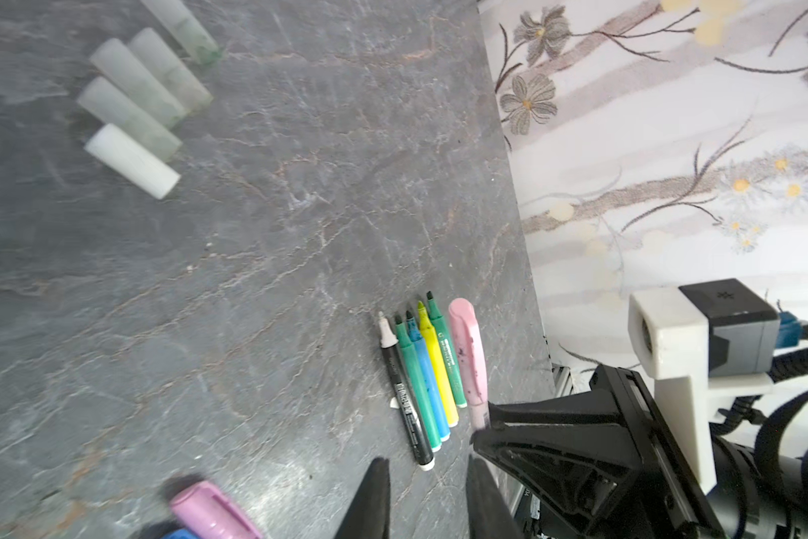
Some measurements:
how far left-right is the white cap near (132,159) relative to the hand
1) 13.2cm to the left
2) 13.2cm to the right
1) 13.2cm to the left
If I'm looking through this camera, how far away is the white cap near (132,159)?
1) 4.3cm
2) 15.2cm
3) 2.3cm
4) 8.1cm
2) 15.2cm
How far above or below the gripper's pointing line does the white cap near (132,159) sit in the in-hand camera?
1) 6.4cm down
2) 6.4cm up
2) 6.4cm up
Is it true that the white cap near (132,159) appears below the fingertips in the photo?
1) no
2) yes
1) no
